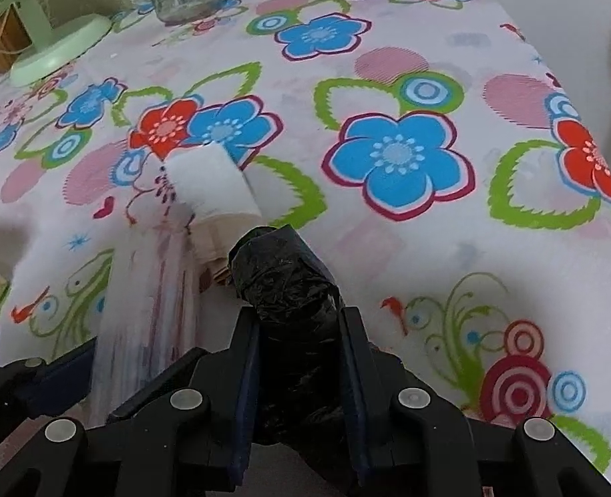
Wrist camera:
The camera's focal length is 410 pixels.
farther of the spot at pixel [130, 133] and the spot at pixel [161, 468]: spot at pixel [130, 133]
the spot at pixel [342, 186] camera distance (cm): 20.8
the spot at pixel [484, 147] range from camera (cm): 20.8
